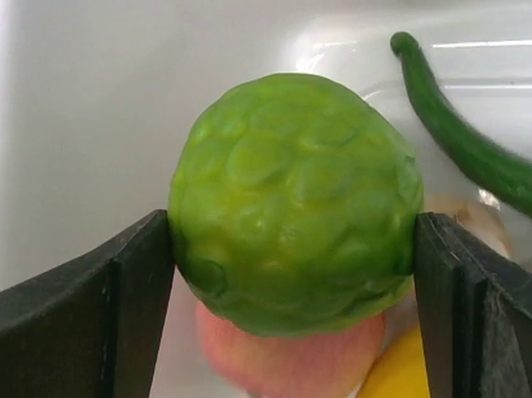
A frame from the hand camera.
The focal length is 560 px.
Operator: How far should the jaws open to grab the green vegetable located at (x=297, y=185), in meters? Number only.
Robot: 0.062
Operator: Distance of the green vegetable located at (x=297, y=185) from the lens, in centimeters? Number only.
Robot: 12.4
